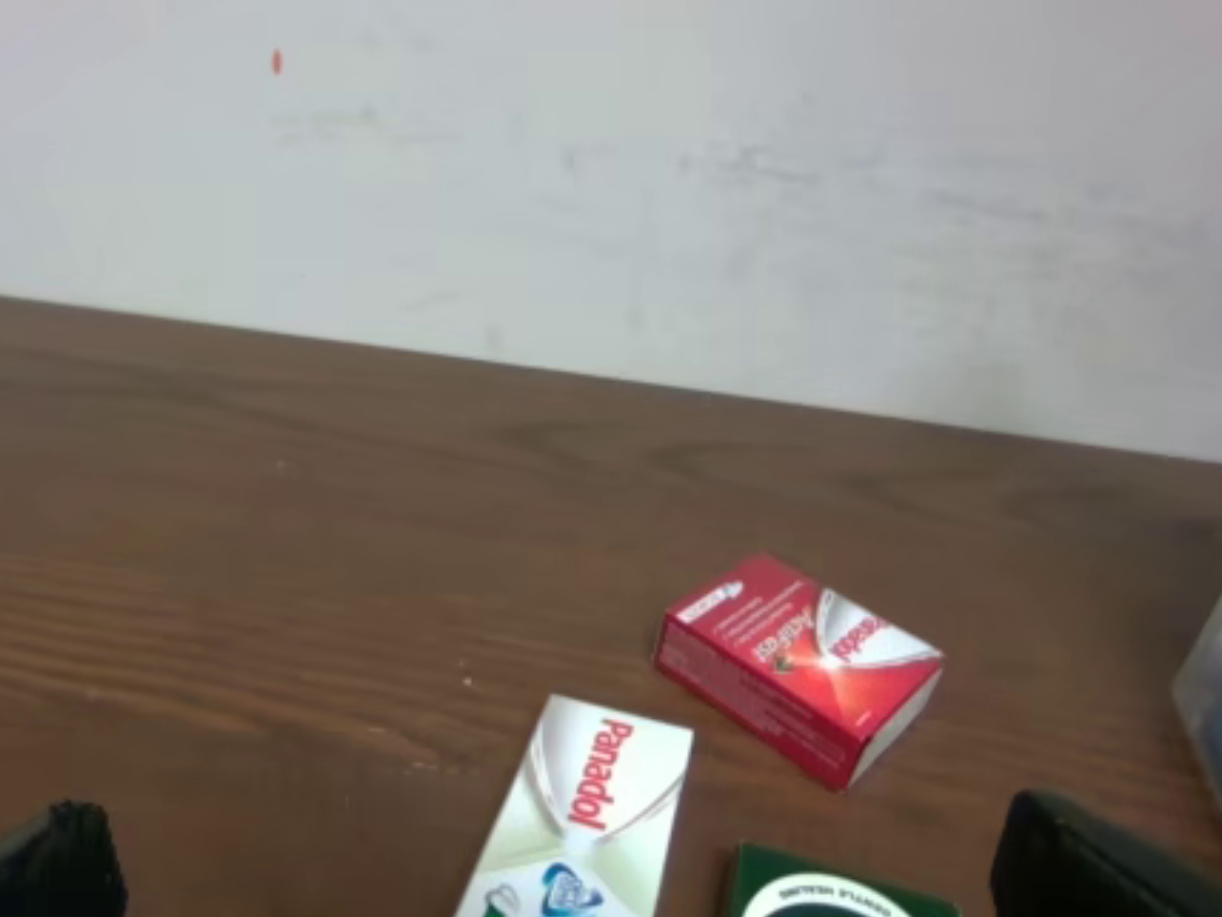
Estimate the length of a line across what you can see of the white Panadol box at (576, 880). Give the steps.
Real span ≈ 4.9 cm
Opposite edges: (481, 860), (654, 898)
Span in pixels = √((654 − 481)² + (898 − 860)²) = 177 px
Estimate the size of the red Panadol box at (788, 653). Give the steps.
Real span ≈ 8.8 cm
Opposite edges: (701, 592), (900, 731)
Span in pixels = √((900 − 701)² + (731 − 592)²) = 243 px
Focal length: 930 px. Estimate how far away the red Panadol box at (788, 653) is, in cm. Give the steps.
Depth = focal length × real span ÷ span in pixels = 930 × 8.8 ÷ 243 = 33.7 cm
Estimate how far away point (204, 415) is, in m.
0.51
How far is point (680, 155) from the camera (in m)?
0.54
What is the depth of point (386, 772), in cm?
31.4
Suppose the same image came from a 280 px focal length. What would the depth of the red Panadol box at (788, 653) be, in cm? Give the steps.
Depth = focal length × real span ÷ span in pixels = 280 × 8.8 ÷ 243 = 10.1 cm
